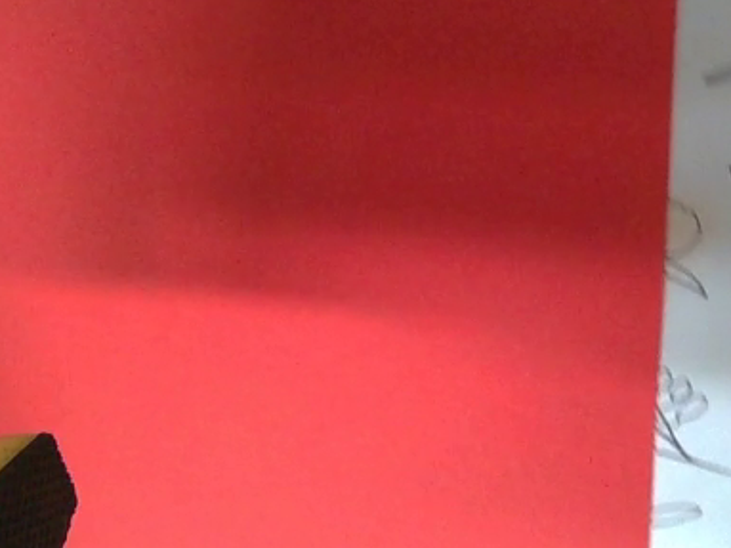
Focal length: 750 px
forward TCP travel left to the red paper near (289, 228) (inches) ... 1.3
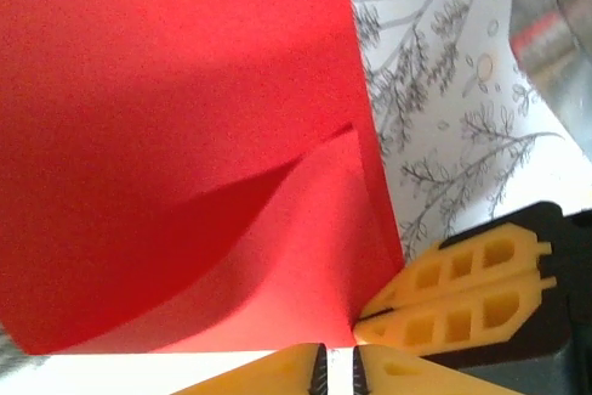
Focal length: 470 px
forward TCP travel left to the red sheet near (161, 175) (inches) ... 0.9
